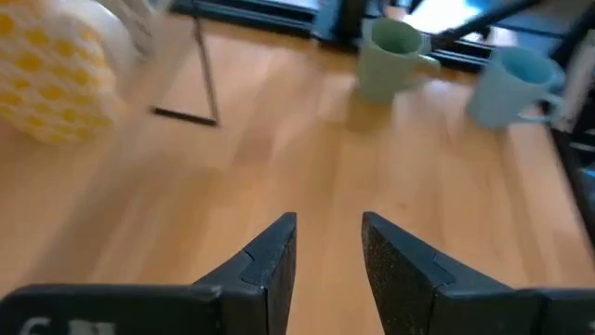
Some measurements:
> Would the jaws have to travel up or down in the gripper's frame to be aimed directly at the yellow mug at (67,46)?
It's up in the gripper's frame.
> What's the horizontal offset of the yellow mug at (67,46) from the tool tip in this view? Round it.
Looks like 14 cm to the left.
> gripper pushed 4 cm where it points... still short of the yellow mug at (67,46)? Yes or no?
Yes
